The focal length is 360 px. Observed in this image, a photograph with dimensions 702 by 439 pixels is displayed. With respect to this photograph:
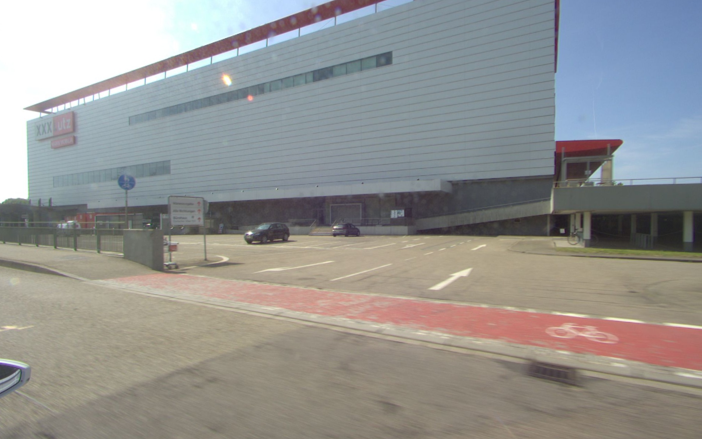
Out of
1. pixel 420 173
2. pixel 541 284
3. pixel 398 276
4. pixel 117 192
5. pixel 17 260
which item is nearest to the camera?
pixel 541 284

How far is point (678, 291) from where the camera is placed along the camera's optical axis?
27.4 feet

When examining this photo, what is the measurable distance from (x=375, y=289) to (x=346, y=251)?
12382 mm

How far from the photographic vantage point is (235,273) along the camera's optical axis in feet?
37.0

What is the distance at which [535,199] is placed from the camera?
38.8m

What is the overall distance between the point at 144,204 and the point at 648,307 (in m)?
80.2

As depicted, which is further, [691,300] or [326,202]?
[326,202]

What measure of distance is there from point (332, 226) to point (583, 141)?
90.2 feet

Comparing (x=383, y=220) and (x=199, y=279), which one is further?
(x=383, y=220)

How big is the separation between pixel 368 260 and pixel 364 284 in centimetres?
612

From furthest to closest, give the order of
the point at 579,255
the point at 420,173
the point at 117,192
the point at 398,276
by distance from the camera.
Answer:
the point at 117,192 > the point at 420,173 > the point at 579,255 > the point at 398,276

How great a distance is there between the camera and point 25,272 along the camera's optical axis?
10301 mm

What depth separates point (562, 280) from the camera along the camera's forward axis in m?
9.93

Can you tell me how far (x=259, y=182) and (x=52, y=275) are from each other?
4750 cm

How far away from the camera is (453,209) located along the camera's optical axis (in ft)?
141

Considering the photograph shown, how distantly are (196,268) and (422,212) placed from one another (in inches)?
1391

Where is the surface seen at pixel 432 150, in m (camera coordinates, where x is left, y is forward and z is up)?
(-9.71, 43.50, 7.91)

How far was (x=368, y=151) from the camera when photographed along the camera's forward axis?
156ft

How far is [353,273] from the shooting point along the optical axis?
11481 mm

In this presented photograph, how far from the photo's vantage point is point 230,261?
1509cm

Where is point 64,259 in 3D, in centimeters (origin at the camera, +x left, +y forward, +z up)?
(951, 1197, -127)

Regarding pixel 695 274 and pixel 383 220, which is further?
pixel 383 220

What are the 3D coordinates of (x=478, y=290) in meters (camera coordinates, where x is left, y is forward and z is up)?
(-2.99, 8.47, -1.61)
